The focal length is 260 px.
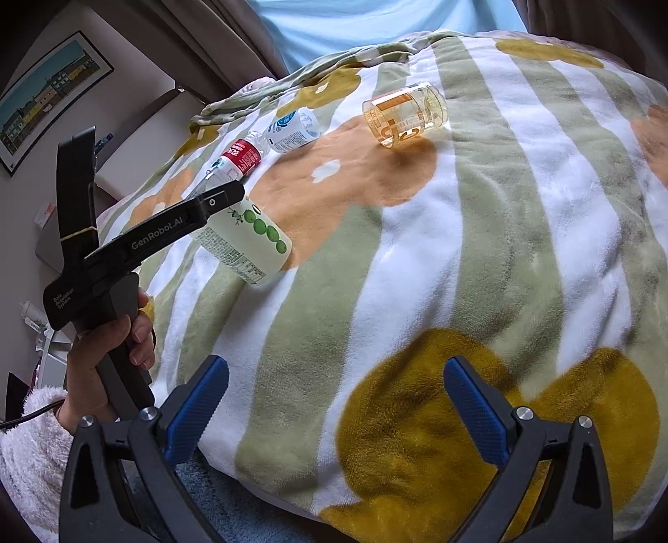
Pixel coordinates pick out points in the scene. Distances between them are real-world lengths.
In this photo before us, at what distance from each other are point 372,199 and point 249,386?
0.20 m

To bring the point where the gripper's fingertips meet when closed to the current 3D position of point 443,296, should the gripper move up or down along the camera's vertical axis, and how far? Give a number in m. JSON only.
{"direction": "up", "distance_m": 0.029}

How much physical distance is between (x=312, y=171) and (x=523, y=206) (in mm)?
254

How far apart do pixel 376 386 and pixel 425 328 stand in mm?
44

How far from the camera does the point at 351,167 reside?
0.28m

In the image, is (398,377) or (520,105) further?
(520,105)

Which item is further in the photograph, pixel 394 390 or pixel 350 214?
pixel 350 214

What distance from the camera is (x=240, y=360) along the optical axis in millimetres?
205

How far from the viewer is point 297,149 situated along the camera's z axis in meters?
0.38

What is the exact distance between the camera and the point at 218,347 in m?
0.23

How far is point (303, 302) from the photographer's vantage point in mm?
201

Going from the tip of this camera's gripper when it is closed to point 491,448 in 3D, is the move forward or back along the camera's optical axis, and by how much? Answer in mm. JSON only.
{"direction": "back", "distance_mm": 69}

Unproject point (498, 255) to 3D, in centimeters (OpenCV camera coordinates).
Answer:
(10.3, -1.7, 13.8)

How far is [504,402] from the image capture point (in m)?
0.07

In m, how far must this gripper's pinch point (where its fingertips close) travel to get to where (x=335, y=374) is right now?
0.04

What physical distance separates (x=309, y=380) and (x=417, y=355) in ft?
0.25

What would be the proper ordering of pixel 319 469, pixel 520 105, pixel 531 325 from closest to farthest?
pixel 531 325
pixel 319 469
pixel 520 105

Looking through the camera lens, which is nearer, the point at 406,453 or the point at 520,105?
the point at 406,453

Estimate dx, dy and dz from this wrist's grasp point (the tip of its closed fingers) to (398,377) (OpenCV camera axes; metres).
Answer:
(0.036, 0.018, 0.010)

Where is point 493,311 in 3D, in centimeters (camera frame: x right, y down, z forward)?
(9.0, 1.6, 12.6)

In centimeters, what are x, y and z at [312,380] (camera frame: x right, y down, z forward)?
(-1.6, 6.6, 16.6)

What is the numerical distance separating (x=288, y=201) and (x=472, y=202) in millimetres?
212

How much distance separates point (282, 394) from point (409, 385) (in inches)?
3.65

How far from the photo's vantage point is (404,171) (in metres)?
0.23

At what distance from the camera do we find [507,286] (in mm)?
127

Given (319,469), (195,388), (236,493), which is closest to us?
(195,388)

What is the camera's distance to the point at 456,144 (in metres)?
0.21
